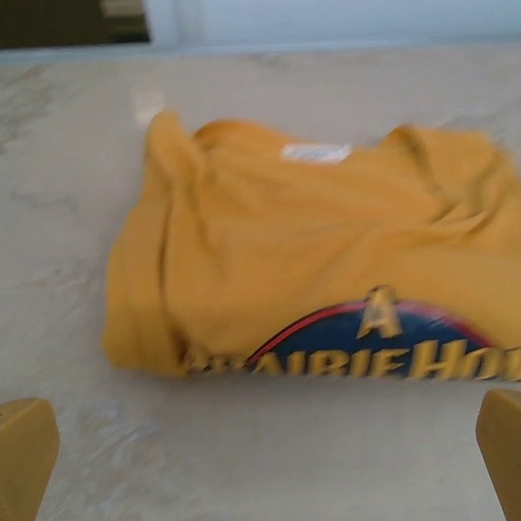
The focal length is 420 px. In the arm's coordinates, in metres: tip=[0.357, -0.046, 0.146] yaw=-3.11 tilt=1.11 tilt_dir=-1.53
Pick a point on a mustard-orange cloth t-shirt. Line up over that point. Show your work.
Mustard-orange cloth t-shirt: at (245, 238)
Spot straight below the gripper: (264, 500)
Error right in the picture ≈ -0.010 m
Error up in the picture ≈ 0.118 m
Picture right, in the arm's axes = (cos(yaw), sin(yaw)) = (cos(-3.11), sin(-3.11)) = (-1.000, -0.032)
Picture up, in the arm's axes = (-sin(yaw), cos(yaw)) = (0.032, -1.000)
Move = error right × picture right + error up × picture up = -0.010 × (-1.000, -0.032) + 0.118 × (0.032, -1.000) = (0.014, -0.118) m
New position = tip + move = (0.357, -0.046) + (0.014, -0.118) = (0.371, -0.164) m
Length of the move = √(0.014² + (-0.118)²) = 0.119 m
Already lined up (within 0.02 m)? 0.119 ≥ 0.02, so no
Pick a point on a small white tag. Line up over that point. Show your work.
Small white tag: at (327, 154)
Spot straight below the gripper: (264, 500)
Error right in the picture ≈ 0.042 m
Error up in the picture ≈ 0.201 m
Picture right, in the arm's axes = (cos(yaw), sin(yaw)) = (cos(-3.11), sin(-3.11)) = (-1.000, -0.032)
Picture up, in the arm's axes = (-sin(yaw), cos(yaw)) = (0.032, -1.000)
Move = error right × picture right + error up × picture up = 0.042 × (-1.000, -0.032) + 0.201 × (0.032, -1.000) = (-0.036, -0.202) m
New position = tip + move = (0.357, -0.046) + (-0.036, -0.202) = (0.321, -0.248) m
Length of the move = √((-0.036)² + (-0.202)²) = 0.205 m
Already lined up (within 0.02 m)? 0.205 ≥ 0.02, so no
